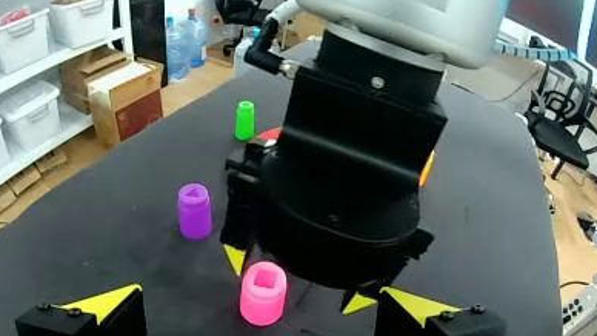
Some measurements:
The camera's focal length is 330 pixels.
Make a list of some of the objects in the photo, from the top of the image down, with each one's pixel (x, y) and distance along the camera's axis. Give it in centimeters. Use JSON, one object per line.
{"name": "cardboard box", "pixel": [77, 74], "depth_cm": 153.6}
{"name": "cardboard box", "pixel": [126, 100], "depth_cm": 150.8}
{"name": "cardboard box", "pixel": [57, 157], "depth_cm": 151.4}
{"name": "cardboard box", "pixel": [30, 176], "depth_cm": 138.3}
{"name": "purple plastic cylinder", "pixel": [193, 201], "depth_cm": 31.8}
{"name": "pink plastic cylinder", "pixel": [263, 285], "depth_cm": 26.2}

